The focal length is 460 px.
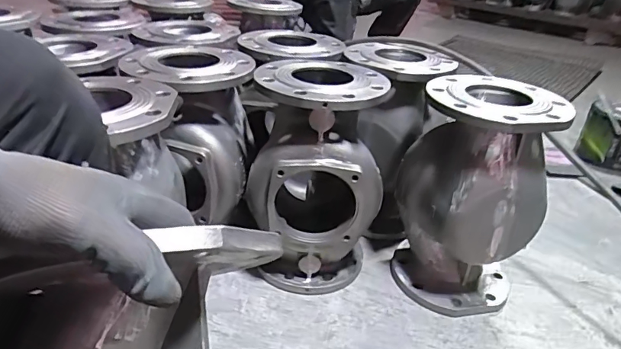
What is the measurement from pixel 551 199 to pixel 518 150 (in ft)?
1.82

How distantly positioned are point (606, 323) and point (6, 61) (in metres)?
0.93

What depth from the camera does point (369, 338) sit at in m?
0.73

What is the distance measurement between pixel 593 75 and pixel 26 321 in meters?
2.12

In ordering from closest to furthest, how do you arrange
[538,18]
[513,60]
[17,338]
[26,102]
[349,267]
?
1. [26,102]
2. [17,338]
3. [349,267]
4. [513,60]
5. [538,18]

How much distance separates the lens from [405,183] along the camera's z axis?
31.73 inches

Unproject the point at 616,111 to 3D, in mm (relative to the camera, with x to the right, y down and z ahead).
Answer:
(780, -160, 1166)

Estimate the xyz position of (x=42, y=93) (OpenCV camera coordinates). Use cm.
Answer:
(-19.5, -5.9, 33.3)

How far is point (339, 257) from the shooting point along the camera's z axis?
83.1 cm

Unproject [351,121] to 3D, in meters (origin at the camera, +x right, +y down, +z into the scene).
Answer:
(0.064, -0.083, 0.720)

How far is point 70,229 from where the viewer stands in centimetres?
24.3

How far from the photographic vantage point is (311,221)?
0.81 meters

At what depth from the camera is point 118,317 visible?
32.0cm

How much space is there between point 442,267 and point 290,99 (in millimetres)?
427

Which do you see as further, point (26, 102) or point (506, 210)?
point (506, 210)

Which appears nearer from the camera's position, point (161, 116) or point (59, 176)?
point (59, 176)

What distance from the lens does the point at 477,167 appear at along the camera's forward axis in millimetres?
664

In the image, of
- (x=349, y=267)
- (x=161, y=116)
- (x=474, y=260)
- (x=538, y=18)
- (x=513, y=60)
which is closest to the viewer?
(x=161, y=116)

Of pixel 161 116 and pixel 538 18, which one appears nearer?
pixel 161 116

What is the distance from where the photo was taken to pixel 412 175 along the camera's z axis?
2.568ft

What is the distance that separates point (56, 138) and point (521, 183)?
597 millimetres

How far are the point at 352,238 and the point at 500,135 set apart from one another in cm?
28.2

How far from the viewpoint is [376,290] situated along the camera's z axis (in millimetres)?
832
